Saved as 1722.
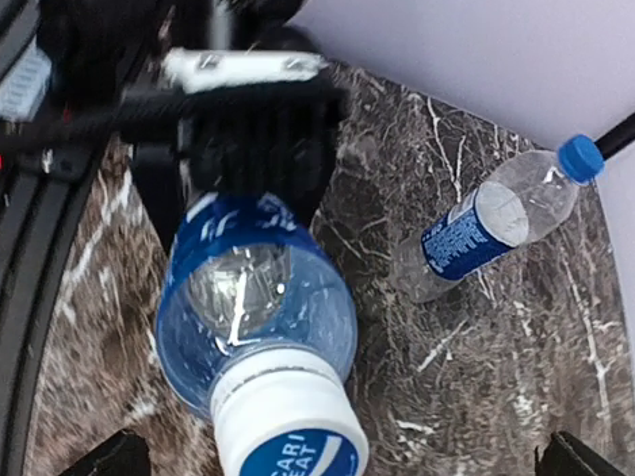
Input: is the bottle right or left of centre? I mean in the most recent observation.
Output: right
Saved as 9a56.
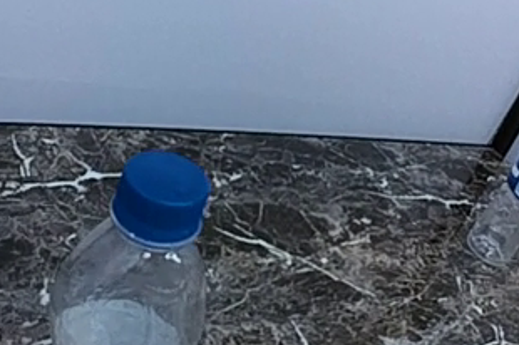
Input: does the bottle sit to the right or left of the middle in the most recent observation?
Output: left
